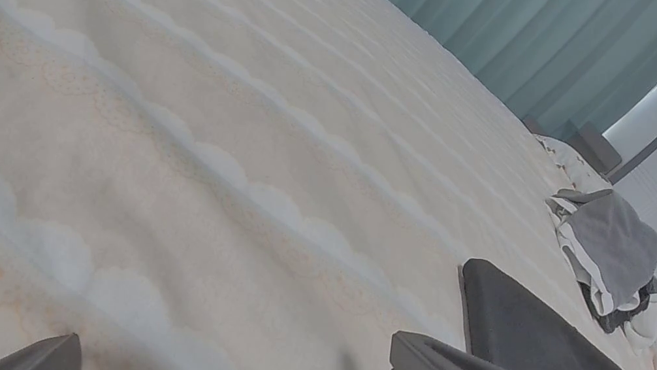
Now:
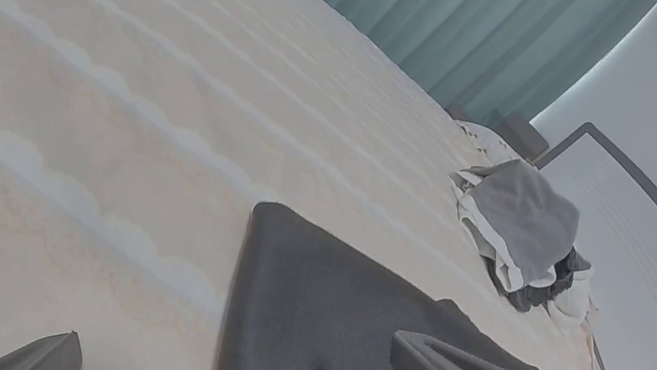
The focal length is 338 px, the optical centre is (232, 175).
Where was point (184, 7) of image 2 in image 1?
[343, 54]
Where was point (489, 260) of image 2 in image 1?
[585, 286]
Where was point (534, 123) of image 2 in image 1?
[607, 135]
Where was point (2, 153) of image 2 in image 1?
[317, 240]
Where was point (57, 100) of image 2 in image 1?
[325, 178]
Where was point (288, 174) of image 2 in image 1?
[465, 226]
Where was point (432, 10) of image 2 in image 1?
[507, 21]
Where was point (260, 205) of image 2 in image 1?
[467, 261]
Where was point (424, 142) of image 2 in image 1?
[522, 169]
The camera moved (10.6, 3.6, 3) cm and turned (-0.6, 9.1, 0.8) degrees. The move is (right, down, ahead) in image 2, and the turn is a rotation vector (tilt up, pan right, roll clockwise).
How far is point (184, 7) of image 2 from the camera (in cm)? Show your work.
In image 1: (343, 54)
Lens distortion: too large to triangulate
Estimated depth ≈ 30.7 cm
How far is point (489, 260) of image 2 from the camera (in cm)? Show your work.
In image 1: (585, 286)
Lens distortion: too large to triangulate
Estimated depth ≈ 38.5 cm
